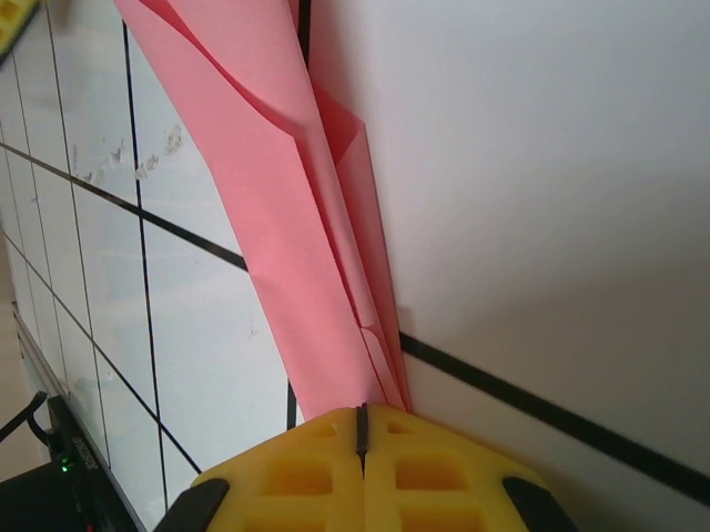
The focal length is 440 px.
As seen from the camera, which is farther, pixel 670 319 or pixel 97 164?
pixel 97 164

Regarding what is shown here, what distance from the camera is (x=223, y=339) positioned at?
0.140 meters

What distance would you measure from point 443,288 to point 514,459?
0.101 feet

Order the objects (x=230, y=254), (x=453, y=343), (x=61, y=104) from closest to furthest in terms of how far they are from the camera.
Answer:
(x=453, y=343)
(x=230, y=254)
(x=61, y=104)

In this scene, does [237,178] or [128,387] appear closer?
[237,178]

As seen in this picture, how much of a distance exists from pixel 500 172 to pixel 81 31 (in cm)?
20.0

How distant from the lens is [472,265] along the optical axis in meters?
0.072

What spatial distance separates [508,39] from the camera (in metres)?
0.061

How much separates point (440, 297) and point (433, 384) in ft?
0.056

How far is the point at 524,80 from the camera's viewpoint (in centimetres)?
6.0

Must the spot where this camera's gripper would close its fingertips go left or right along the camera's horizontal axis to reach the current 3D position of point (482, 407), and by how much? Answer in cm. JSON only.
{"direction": "right", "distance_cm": 2.0}

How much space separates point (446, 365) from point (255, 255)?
0.182 ft

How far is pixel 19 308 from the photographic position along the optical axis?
0.499 m

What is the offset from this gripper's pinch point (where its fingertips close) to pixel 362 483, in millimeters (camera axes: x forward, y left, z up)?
(-31, 1, 4)

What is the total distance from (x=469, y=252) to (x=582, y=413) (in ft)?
0.095

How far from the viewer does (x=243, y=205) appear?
108mm

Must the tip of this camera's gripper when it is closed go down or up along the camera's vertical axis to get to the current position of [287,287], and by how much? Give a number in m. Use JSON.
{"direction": "up", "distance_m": 0.030}

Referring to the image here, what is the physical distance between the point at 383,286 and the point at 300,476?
3.6 centimetres

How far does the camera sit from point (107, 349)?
0.249 metres

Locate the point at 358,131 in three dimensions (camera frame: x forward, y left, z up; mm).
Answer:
(81, -1, 26)

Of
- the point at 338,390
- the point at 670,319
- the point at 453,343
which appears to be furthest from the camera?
the point at 338,390

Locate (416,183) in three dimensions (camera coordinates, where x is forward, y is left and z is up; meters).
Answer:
(0.076, -0.011, 0.015)

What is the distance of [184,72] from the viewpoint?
0.111 m

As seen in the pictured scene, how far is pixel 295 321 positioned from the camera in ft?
0.337

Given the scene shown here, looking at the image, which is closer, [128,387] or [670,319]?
[670,319]

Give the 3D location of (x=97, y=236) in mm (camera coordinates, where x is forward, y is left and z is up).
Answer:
(222, 131, 17)

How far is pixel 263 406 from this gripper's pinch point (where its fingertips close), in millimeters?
47
